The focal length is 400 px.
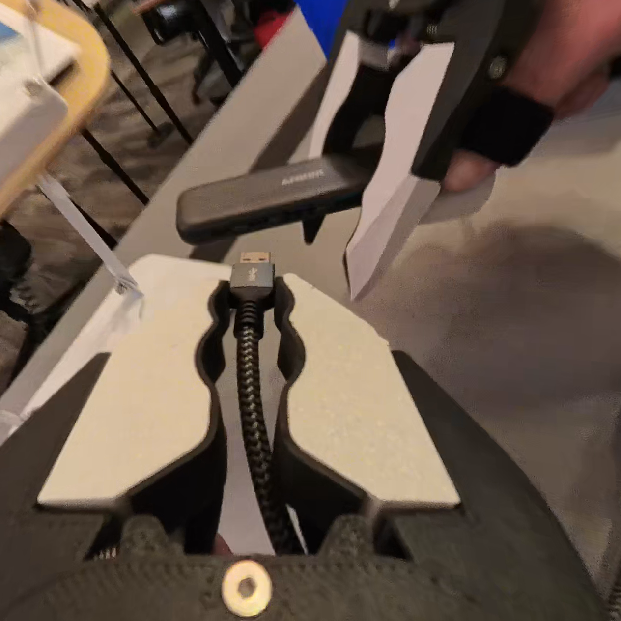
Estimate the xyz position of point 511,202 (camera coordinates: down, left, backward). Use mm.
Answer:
(-64, -114, -256)

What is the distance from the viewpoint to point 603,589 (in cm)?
15.0

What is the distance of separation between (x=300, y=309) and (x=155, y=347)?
4.0 centimetres

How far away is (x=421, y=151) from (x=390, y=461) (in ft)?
0.37

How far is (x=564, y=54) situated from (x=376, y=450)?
14.2 centimetres

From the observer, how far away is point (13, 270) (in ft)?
3.94

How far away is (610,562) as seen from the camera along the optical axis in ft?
0.51

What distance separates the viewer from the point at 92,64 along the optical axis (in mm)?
228

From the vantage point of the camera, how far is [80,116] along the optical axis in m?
0.22

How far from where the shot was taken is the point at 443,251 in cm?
25.4

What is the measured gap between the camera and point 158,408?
0.244ft

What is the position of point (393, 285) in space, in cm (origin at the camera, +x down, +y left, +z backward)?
(-1.5, -4.7, -25.4)

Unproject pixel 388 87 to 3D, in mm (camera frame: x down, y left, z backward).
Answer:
(-102, -33, -190)

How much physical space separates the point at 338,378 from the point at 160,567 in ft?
0.16

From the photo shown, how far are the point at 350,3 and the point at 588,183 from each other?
6.28 inches

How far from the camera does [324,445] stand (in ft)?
0.24

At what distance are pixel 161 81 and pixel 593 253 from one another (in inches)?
170.94

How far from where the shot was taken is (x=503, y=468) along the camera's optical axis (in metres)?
0.07
